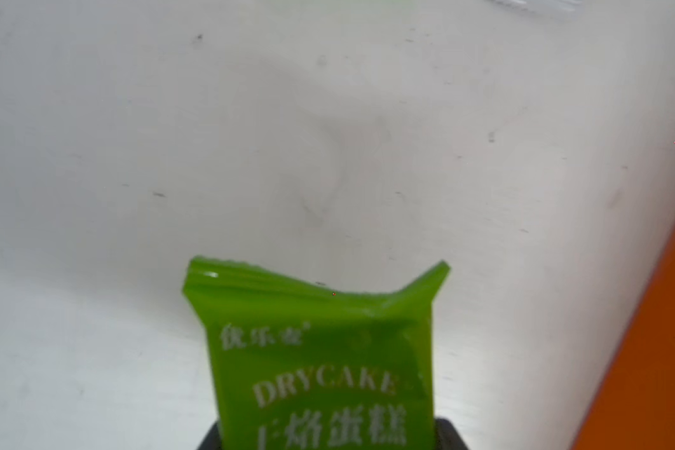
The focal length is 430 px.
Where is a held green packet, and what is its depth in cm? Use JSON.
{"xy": [319, 349], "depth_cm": 7.6}
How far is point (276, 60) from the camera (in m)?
0.149
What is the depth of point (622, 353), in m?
0.151
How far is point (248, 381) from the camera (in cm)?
7.4
